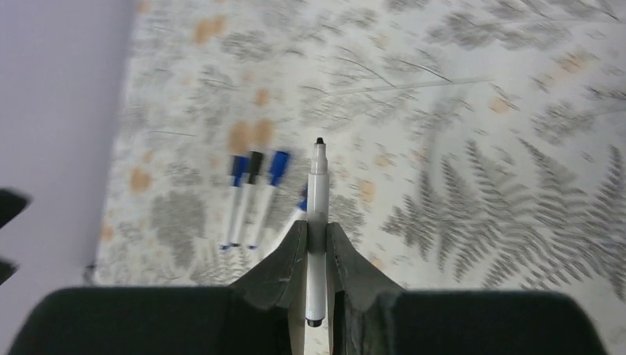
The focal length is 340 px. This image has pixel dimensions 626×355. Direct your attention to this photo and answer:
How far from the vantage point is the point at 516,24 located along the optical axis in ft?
0.689

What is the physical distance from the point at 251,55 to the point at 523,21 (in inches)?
10.55

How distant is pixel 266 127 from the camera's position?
14.10 inches

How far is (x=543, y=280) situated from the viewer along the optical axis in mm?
188

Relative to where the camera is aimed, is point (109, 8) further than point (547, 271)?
Yes

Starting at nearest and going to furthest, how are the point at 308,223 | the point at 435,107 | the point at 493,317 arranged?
the point at 493,317 → the point at 308,223 → the point at 435,107

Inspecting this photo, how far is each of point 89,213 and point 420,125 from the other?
689mm

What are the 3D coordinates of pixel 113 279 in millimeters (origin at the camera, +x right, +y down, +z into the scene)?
(-348, 178, 598)

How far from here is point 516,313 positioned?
3.2cm

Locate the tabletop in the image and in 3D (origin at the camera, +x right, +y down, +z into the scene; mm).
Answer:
(488, 150), at (111, -17, 214)

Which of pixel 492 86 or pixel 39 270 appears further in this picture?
pixel 39 270

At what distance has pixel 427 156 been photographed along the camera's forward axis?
24.1 centimetres

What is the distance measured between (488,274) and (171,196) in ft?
1.351

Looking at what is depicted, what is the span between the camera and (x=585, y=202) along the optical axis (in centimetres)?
17.9

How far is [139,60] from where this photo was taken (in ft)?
1.960

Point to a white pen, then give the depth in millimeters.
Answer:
[319,174], 139 millimeters

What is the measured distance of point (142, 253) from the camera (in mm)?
529

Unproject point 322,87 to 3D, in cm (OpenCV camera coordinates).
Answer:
(0.9, -8.1, 31.1)

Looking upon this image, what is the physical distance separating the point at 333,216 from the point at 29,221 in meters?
0.623
